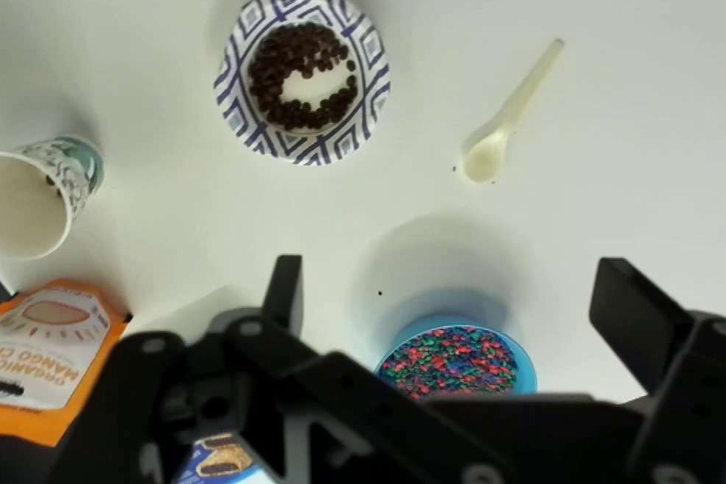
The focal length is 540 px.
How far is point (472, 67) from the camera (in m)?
0.493
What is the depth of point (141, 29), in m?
0.473
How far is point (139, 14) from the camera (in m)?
0.468
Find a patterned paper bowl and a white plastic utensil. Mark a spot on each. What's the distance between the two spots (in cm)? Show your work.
Patterned paper bowl: at (313, 147), depth ≈ 49.3 cm
White plastic utensil: at (486, 154), depth ≈ 52.2 cm
Gap across the image ≈ 16.6 cm
Depth gap = 52.2 − 49.3 = 2.9 cm
Total distance = √(gap across the image² + depth gap²) = √(16.6² + 2.9²) = 16.9 cm
